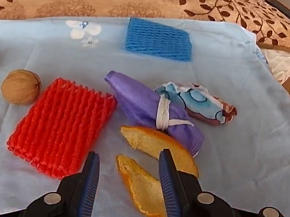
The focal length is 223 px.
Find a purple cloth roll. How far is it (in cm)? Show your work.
Pixel: (149, 107)
Edge pixels: (111, 88), (203, 141)
Size in pixels = sqrt((203 - 111)^2 + (141 - 88)^2) = 106 px
Physical size ≈ 8.7 cm
Depth = focal length * physical size / size in pixels = 223 * 8.7 / 106 = 18.3 cm
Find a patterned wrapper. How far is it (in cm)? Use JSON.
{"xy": [200, 105], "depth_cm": 20.6}
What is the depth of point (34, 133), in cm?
15.6
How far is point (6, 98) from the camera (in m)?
0.181
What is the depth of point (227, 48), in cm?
31.3
